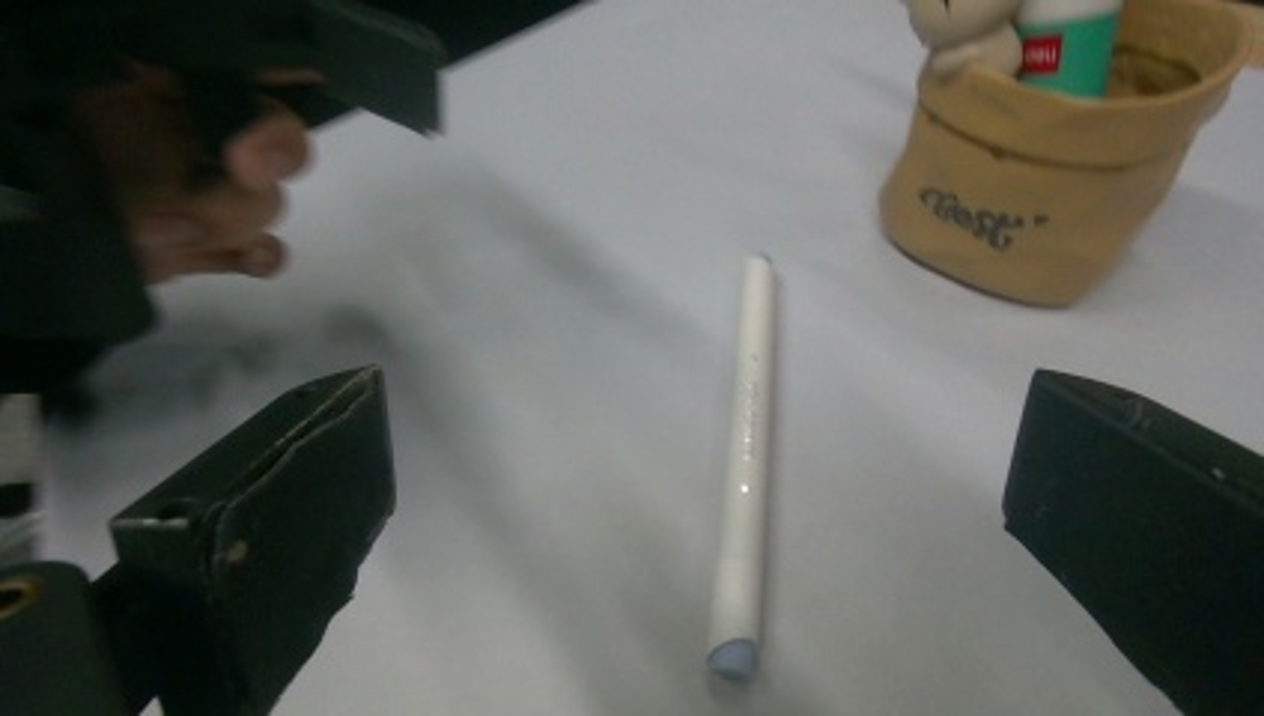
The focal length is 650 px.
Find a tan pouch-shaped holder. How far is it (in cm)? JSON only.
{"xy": [1062, 165], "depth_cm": 17.7}
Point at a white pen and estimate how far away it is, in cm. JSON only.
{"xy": [746, 454], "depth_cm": 19.1}
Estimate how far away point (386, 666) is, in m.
0.180
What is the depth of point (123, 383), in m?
0.276
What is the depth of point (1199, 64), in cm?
18.1
